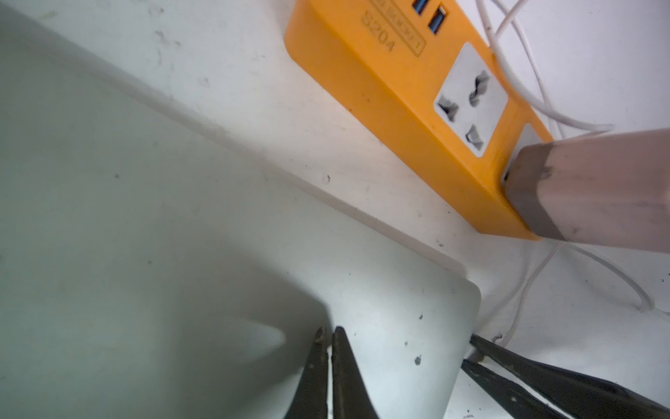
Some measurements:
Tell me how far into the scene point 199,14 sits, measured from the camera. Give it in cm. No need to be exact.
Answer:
9 cm.
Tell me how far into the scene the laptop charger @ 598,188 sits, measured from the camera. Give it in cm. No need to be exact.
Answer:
8 cm.
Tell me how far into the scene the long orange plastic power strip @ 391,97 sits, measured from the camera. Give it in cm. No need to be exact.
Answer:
9 cm.
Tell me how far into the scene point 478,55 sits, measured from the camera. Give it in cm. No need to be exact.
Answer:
10 cm.
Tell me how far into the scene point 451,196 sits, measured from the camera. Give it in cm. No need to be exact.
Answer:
13 cm.
